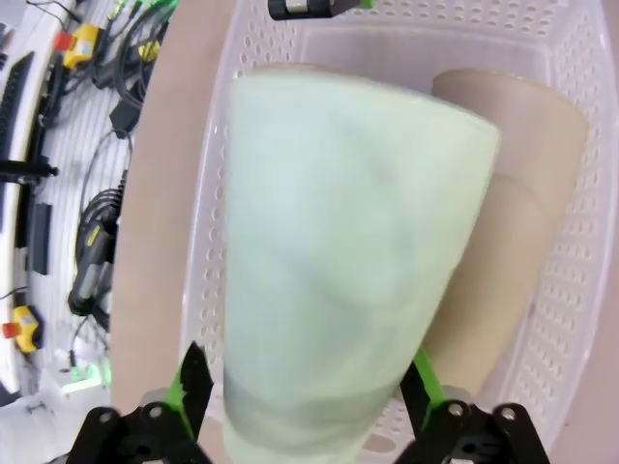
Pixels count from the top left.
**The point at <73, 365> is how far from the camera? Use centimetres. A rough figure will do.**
49

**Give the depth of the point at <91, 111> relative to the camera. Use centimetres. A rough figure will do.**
54

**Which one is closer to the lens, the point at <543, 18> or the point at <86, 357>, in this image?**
point at <543, 18>

